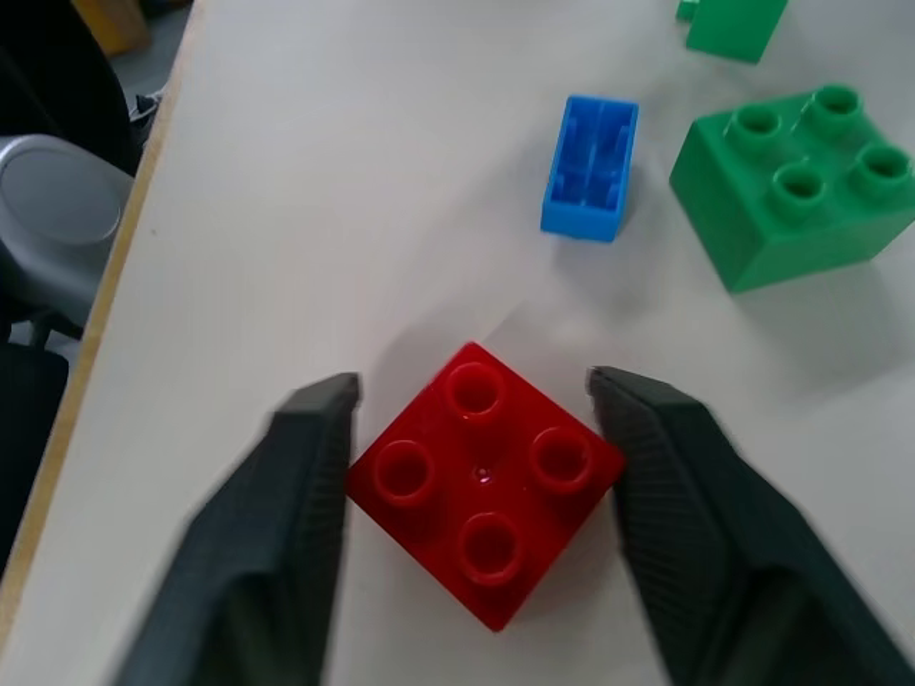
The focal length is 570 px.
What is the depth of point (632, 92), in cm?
14.4
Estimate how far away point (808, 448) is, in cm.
10.2
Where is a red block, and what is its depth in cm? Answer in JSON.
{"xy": [483, 478], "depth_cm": 8.2}
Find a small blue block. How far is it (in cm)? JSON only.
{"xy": [589, 175], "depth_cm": 11.6}
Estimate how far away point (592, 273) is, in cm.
12.2
